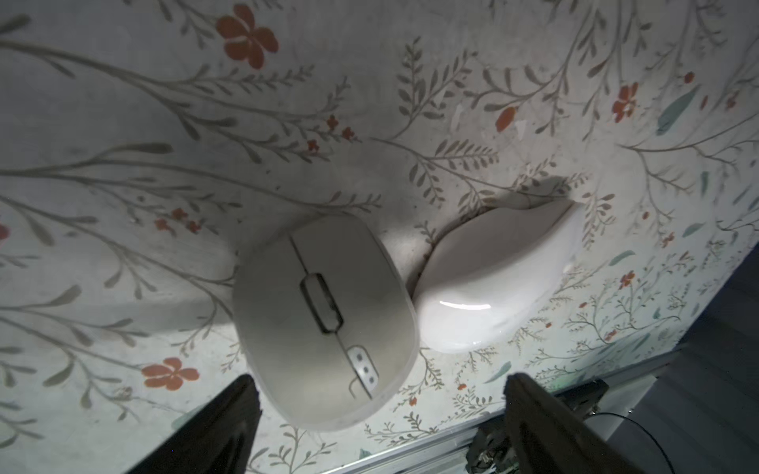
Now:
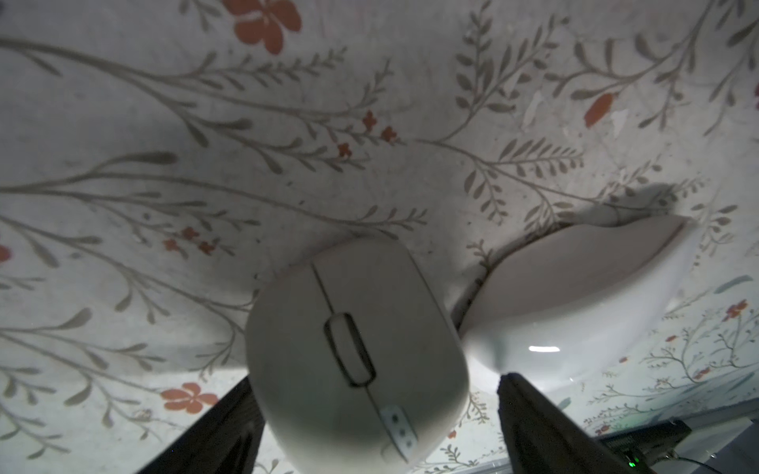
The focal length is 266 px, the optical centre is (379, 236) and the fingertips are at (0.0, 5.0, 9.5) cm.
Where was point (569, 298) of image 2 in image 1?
[490, 262]
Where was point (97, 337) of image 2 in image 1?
[83, 313]
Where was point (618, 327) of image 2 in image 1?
[528, 284]
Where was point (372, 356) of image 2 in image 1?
[340, 308]
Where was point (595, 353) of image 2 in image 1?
[514, 306]
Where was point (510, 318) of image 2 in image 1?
[450, 281]
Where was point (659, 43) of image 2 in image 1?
[542, 72]
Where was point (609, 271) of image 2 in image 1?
[519, 241]
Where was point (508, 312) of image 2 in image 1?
[448, 277]
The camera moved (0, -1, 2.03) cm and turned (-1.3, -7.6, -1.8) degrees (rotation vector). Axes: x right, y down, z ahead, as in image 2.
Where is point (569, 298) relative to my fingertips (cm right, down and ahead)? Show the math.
In image 1: (490, 262)
Lens distortion: small
With the camera's turn undone = (490, 262) rotated by (1.3, 7.6, 1.8) degrees = (533, 262)
Shift in x = 533 - 569 = -36 px
Pixels from centre = 533 - 379 = 154 px
Depth = (focal length * move right - pixels from centre * move ahead) / shift = (266 * 0 - 154 * 2.03) / (-36) = (0 - 312.62) / (-36) = -312.62 / (-36) = 8.7 cm
Right of the camera = (x - centre x) * depth / focal length = (569 - 379) * 8.7 / 266 = 6.2 cm
Down from the camera = (y - centre y) * depth / focal length = (298 - 236) * 8.7 / 266 = 2.0 cm
From the fingertips = (right, down, depth) - fingertips = (6.2, 2.0, 8.7) - (0.0, 5.0, 9.5) = (6.2, -3.0, -0.8) cm
Between the fingers? no
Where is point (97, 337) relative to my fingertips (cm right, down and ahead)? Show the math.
In image 1: (83, 313)
Lens distortion: small
With the camera's turn undone = (83, 313) rotated by (1.3, 7.6, 1.8) degrees = (152, 290)
Shift in x = 152 - 97 = 55 px
Pixels from centre = 152 - 379 = -227 px
Depth = (focal length * move right - pixels from centre * move ahead) / shift = (266 * 0 - (-227) * 2.03) / 55 = (0 - (-460.81)) / 55 = 460.81 / 55 = 8.4 cm
Right of the camera ~ -8.9 cm
Down from the camera ~ 3.0 cm
From the fingertips = (right, down, depth) - fingertips = (-8.9, 3.0, 8.4) - (0.0, 5.0, 9.5) = (-8.9, -2.0, -1.1) cm
Between the fingers? no
